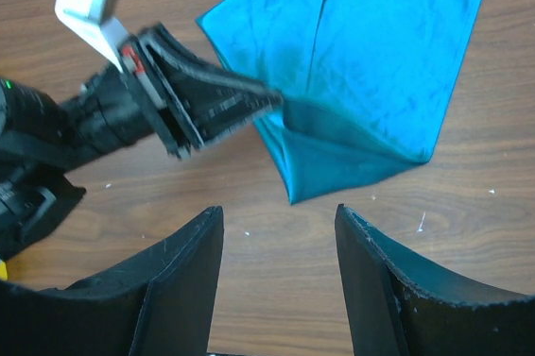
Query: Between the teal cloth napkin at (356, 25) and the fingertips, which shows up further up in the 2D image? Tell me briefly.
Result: The teal cloth napkin at (356, 25) is further up in the 2D image.
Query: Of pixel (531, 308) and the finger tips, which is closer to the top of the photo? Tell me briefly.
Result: The finger tips are closer to the top edge than pixel (531, 308).
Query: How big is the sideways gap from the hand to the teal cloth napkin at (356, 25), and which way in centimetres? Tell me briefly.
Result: Something like 9.0cm right.
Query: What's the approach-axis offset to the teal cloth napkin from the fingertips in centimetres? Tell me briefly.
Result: The teal cloth napkin: 32.9cm.
